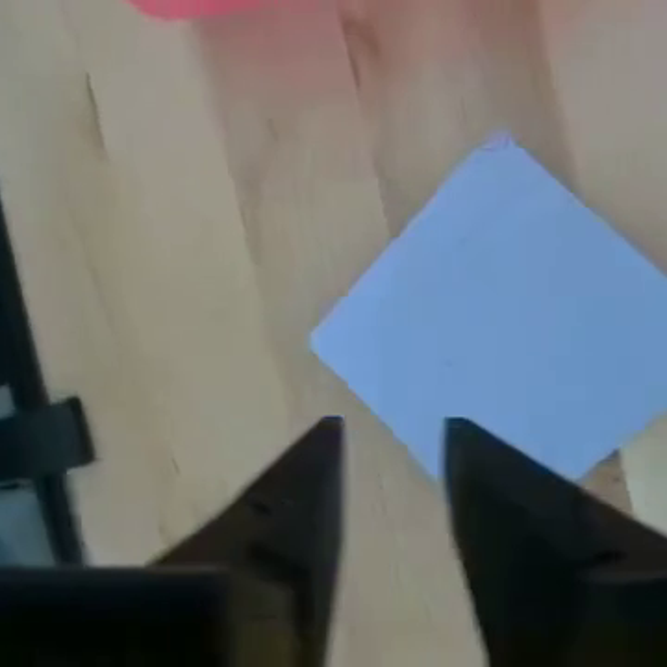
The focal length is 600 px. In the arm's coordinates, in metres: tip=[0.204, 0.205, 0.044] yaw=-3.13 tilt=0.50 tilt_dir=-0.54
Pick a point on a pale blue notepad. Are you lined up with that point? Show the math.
Pale blue notepad: at (510, 325)
Where the gripper would land: (471, 385)
Gap right in the image ≈ 0.009 m
Gap up in the image ≈ 0.017 m
Image right, in the arm's axes = (cos(yaw), sin(yaw)) = (cos(-3.13), sin(-3.13)) = (-1.000, -0.012)
Image up, in the arm's axes = (-sin(yaw), cos(yaw)) = (0.012, -1.000)
Move = gap right * image right + gap up * image up = 0.009 * (-1.000, -0.012) + 0.017 * (0.012, -1.000) = (-0.009, -0.017) m
New position = tip + move = (0.204, 0.205) + (-0.009, -0.017) = (0.195, 0.188) m
Length of the move = sqrt((-0.009)^2 + (-0.017)^2) = 0.019 m
Lined up (within 0.02 m)? 0.019 < 0.02, so yes
